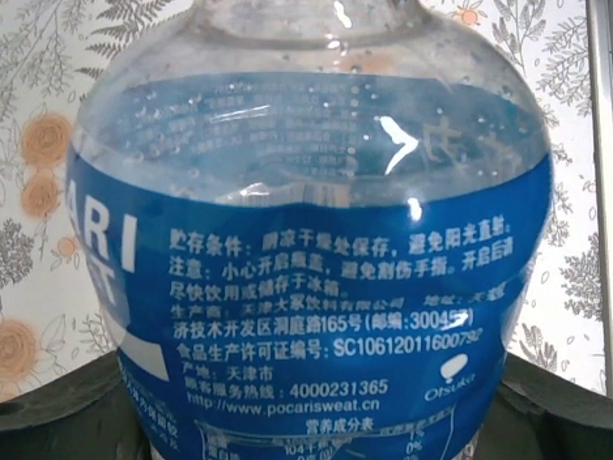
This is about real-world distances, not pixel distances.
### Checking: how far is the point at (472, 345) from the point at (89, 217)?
4.9 centimeters.

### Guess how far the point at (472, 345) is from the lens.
6.1 centimeters.

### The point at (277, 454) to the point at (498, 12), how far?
36.6 centimeters.

